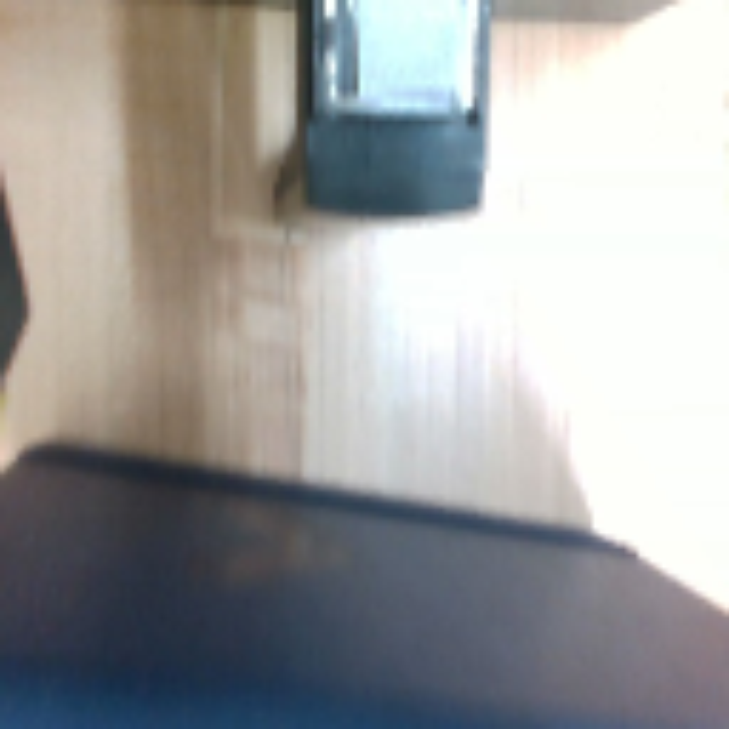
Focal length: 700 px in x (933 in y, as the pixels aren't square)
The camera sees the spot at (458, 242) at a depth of nine inches.
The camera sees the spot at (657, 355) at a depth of ten inches.
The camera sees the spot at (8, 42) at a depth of eight inches.
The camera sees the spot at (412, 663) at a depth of five inches.
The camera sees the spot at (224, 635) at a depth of five inches.
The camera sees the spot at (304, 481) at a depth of nine inches.
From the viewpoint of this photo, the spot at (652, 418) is ten inches away.
